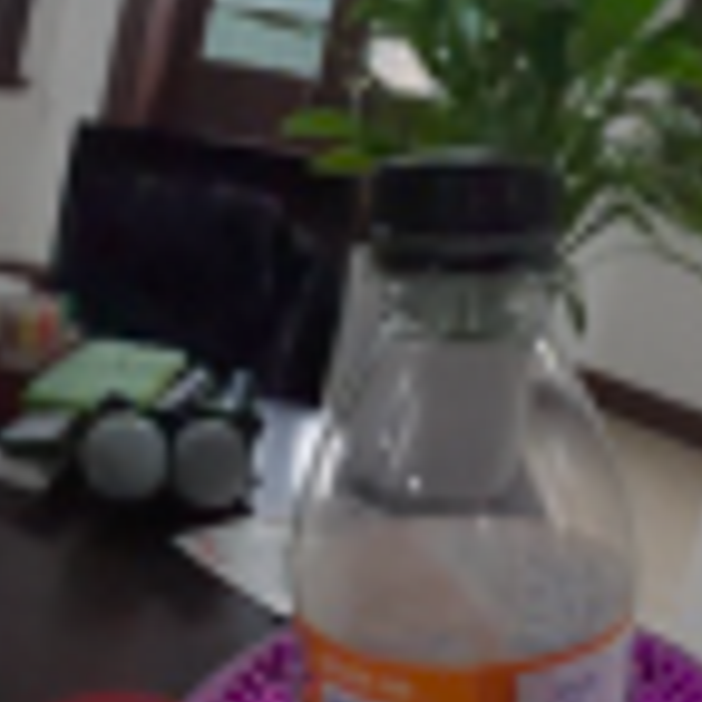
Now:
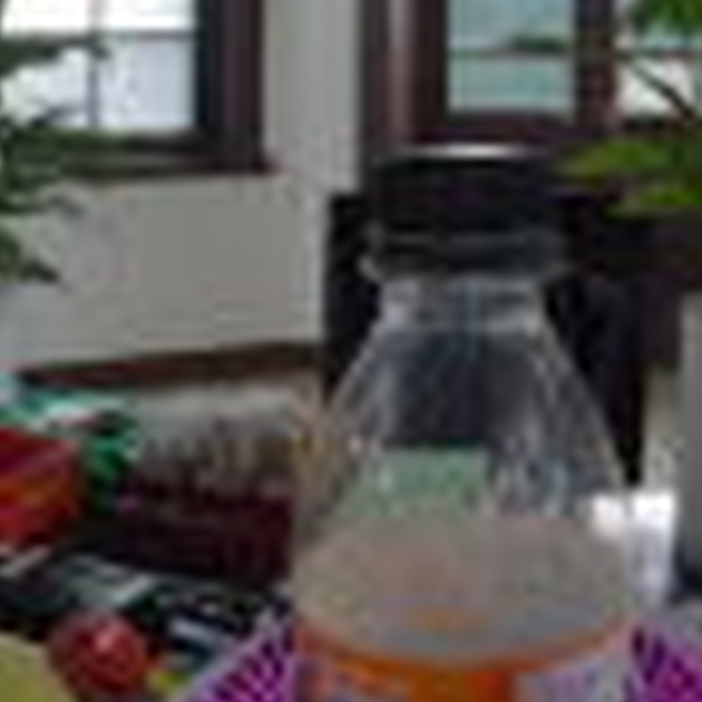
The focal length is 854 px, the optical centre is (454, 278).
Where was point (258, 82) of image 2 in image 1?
[28, 0]
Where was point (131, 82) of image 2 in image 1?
out of view
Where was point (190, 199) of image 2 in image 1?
out of view
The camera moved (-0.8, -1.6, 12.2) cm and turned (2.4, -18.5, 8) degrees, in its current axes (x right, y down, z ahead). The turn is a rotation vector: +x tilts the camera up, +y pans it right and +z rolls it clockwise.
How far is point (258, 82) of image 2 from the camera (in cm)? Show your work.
Same point in image 1: (28, 0)
Lens distortion: too large to triangulate
Depth by eye ≈ 321.2 cm
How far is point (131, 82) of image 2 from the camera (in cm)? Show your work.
Same point in image 1: out of view, so can't triangulate
Depth by eye ≈ 308.7 cm
